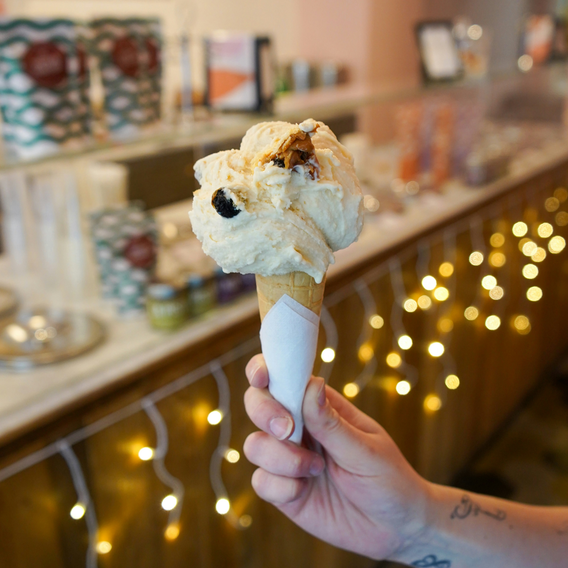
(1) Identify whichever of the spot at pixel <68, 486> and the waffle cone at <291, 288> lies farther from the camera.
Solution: The spot at pixel <68, 486>.
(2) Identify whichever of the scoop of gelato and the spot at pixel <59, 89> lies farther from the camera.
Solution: The spot at pixel <59, 89>.
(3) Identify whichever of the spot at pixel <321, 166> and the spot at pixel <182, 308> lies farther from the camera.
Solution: The spot at pixel <182, 308>.
